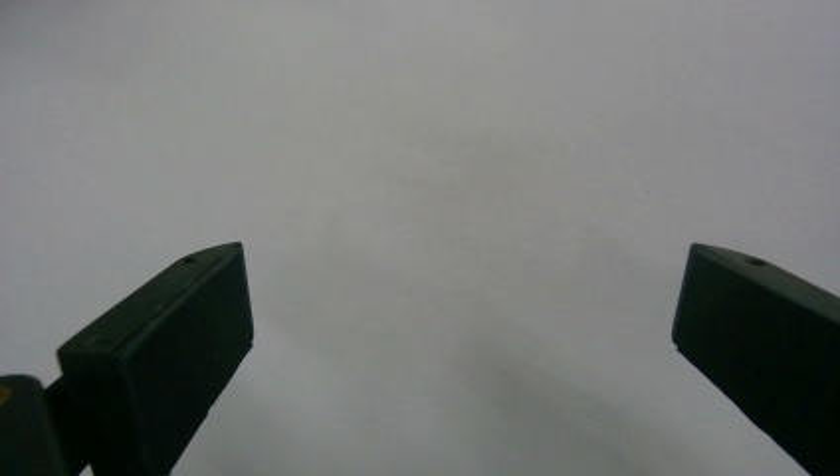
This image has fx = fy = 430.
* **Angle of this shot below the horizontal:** 61°
